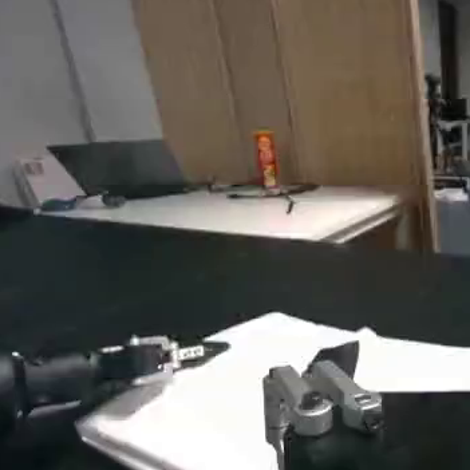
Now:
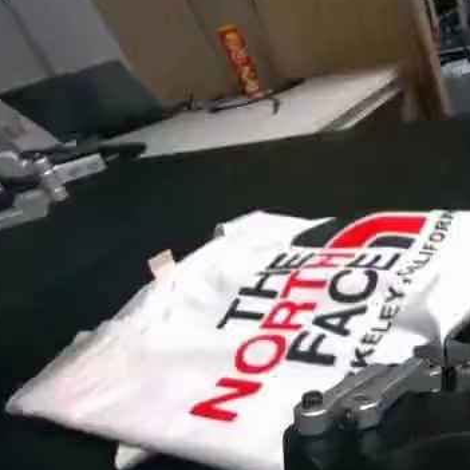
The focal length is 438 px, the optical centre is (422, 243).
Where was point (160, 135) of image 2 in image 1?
[178, 208]
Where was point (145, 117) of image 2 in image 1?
[168, 187]
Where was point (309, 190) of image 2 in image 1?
[311, 292]
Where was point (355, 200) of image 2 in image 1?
[347, 308]
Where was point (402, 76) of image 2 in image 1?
[401, 203]
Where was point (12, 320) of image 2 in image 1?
[43, 352]
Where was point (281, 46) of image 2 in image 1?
[304, 154]
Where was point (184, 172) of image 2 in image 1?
[201, 250]
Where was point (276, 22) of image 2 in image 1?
[305, 135]
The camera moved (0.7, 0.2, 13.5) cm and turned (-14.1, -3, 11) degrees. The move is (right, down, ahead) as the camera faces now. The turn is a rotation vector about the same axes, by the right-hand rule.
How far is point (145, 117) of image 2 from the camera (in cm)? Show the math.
In image 1: (168, 187)
Lens distortion: small
With the camera's turn undone = (168, 187) rotated by (14.1, 3, -11) degrees = (170, 126)
Disparity in x = 170 - 145 = 25 px
Pixels from centre = 170 - 422 = -252 px
Depth = (focal length × move right - pixels from centre × move ahead) / disparity = (438 × 0.7 - (-252) × 13.5) / 25 = (306.6 - (-3402)) / 25 = 3708.6 / 25 = 148.3 cm
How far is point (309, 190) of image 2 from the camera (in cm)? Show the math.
In image 1: (311, 292)
Lens distortion: small
With the camera's turn undone = (311, 292) rotated by (14.1, 3, -11) degrees = (336, 202)
Disparity in x = 336 - 309 = 27 px
Pixels from centre = 336 - 422 = -86 px
Depth = (focal length × move right - pixels from centre × move ahead) / disparity = (438 × 0.7 - (-86) × 13.5) / 27 = (306.6 - (-1161)) / 27 = 1467.6 / 27 = 54.4 cm
